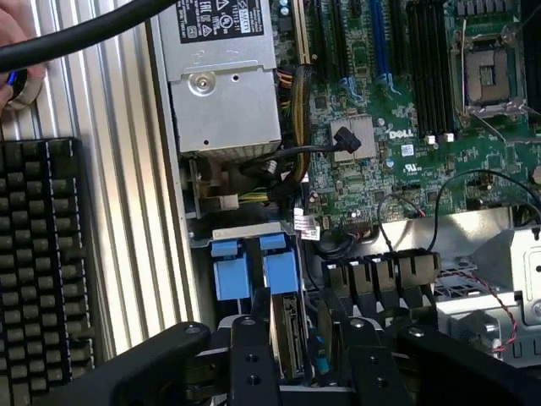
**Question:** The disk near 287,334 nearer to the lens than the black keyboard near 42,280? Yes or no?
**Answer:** yes

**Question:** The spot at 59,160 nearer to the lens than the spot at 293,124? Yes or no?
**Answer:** no

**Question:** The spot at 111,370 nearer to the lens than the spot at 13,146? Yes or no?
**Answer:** yes

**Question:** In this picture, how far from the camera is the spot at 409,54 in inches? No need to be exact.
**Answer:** about 14 inches

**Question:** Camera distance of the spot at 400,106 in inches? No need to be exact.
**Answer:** about 14 inches

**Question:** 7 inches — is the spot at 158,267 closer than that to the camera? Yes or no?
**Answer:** no

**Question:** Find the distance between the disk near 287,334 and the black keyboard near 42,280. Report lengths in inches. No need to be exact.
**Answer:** about 10 inches

